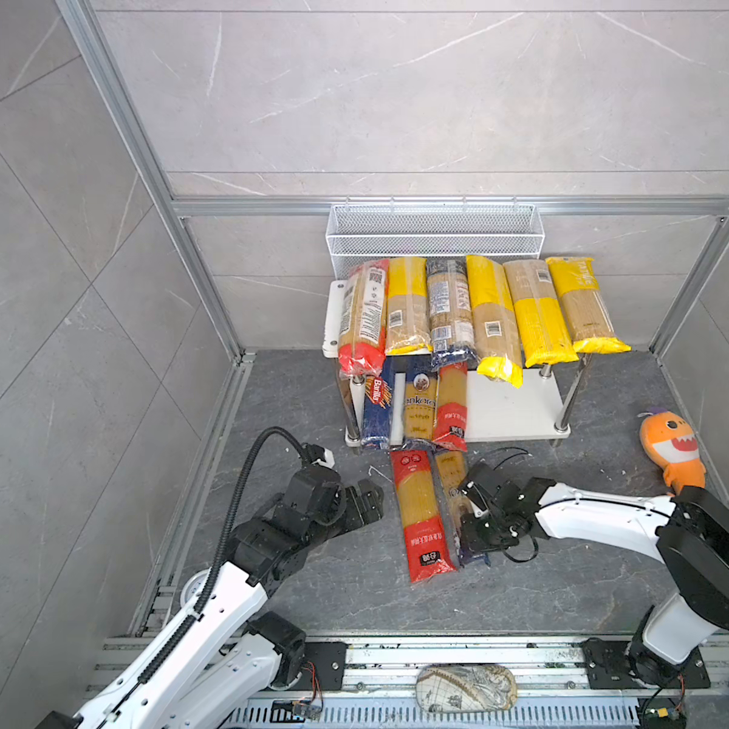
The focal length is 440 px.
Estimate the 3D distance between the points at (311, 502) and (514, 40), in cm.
79.0
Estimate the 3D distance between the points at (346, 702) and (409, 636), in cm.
13.9
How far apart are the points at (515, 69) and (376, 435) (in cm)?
71.3
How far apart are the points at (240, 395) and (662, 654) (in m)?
1.032
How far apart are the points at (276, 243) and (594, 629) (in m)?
1.034
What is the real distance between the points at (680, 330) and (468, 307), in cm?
73.4
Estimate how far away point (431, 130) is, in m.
0.838
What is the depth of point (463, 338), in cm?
72.3
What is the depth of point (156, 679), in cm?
42.2
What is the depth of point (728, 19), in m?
0.716
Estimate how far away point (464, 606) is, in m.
0.812
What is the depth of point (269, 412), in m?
1.099
